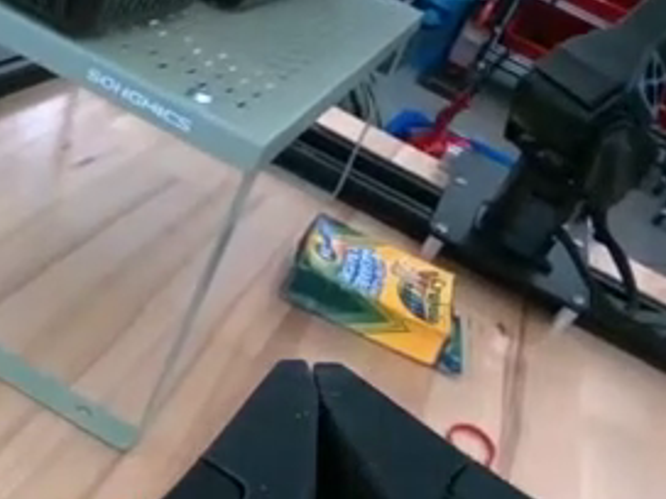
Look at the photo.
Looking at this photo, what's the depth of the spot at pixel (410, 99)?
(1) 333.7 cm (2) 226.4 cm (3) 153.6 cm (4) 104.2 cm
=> (1) 333.7 cm
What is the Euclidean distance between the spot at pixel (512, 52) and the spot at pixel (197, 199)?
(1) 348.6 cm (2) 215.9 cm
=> (1) 348.6 cm
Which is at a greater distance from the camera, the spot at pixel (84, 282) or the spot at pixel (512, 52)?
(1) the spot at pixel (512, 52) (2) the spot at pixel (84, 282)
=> (1) the spot at pixel (512, 52)
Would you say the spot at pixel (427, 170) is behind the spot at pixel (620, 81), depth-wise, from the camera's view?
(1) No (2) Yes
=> (2) Yes
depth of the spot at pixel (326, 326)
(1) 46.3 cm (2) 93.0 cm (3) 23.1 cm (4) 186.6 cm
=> (1) 46.3 cm
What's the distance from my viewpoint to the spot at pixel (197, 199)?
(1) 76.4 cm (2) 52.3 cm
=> (2) 52.3 cm
